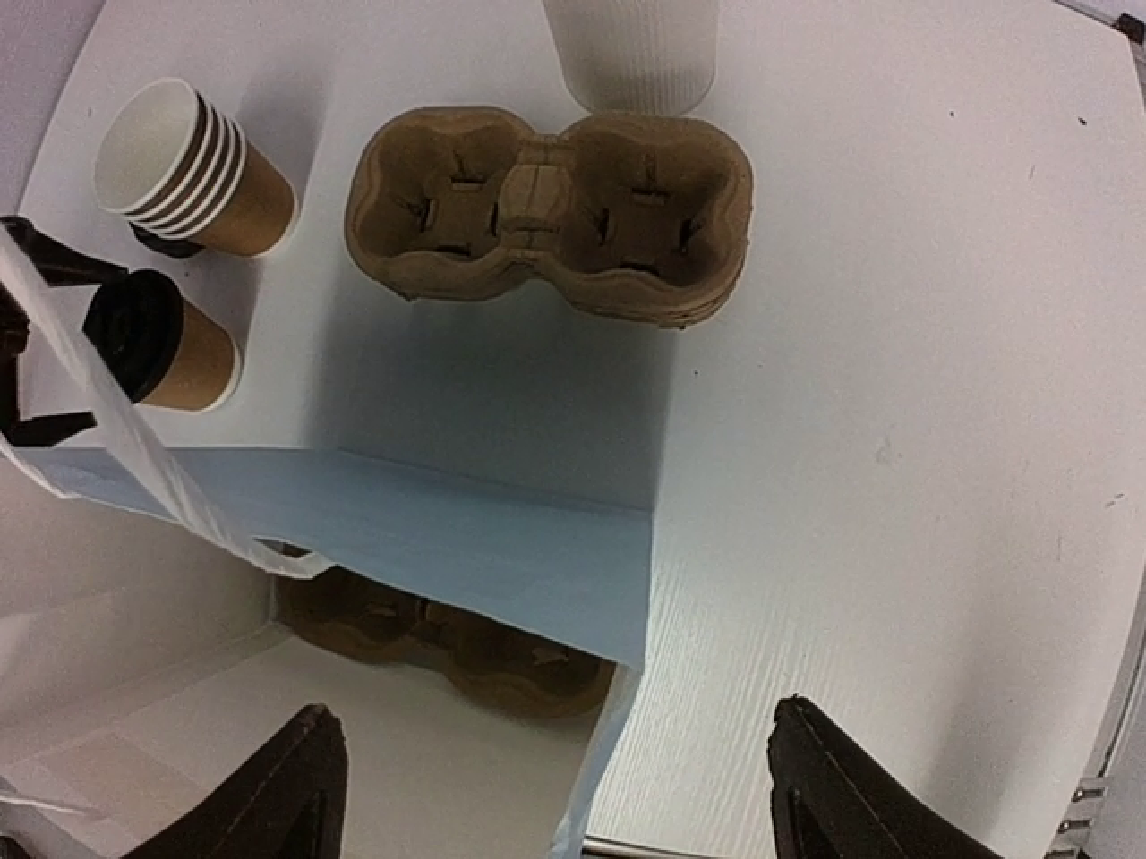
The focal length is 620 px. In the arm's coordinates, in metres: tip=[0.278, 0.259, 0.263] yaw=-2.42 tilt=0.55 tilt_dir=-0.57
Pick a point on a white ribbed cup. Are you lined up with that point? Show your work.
White ribbed cup: pixel (634, 54)
Going straight down, the gripper lands at: (634, 549)
Error right in the picture: about 0.015 m
Error up in the picture: about 0.273 m
Picture right, in the arm's axes = (cos(yaw), sin(yaw)) = (cos(-2.42), sin(-2.42)) = (-0.751, -0.661)
Picture up, in the arm's axes = (-sin(yaw), cos(yaw)) = (0.661, -0.751)
Move = error right * picture right + error up * picture up = 0.015 * (-0.751, -0.661) + 0.273 * (0.661, -0.751) = (0.169, -0.215) m
Target = tip + move = (0.278, 0.259) + (0.169, -0.215) = (0.447, 0.044) m
Distance to move = sqrt(0.169^2 + (-0.215)^2) = 0.273 m
Lined up (within 0.02 m)? 0.273 >= 0.02, so no
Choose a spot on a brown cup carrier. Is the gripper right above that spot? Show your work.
Brown cup carrier: pixel (622, 210)
Going straight down, the gripper lands at: (634, 549)
Error right in the picture: about 0.001 m
Error up in the picture: about 0.189 m
Picture right, in the arm's axes = (cos(yaw), sin(yaw)) = (cos(-2.42), sin(-2.42)) = (-0.751, -0.661)
Picture up, in the arm's axes = (-sin(yaw), cos(yaw)) = (0.661, -0.751)
Move = error right * picture right + error up * picture up = 0.001 * (-0.751, -0.661) + 0.189 * (0.661, -0.751) = (0.124, -0.143) m
Target = tip + move = (0.278, 0.259) + (0.124, -0.143) = (0.402, 0.116) m
Distance to move = sqrt(0.124^2 + (-0.143)^2) = 0.189 m
Lined up (within 0.02 m)? 0.189 >= 0.02, so no
